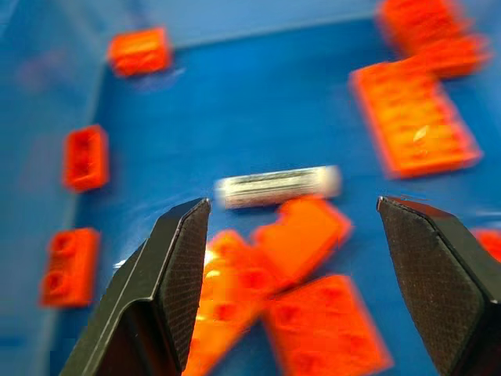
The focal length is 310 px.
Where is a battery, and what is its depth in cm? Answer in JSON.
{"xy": [260, 189], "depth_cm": 14.4}
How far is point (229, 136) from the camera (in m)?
0.17
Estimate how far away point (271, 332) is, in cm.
11.2
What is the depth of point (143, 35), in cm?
20.1
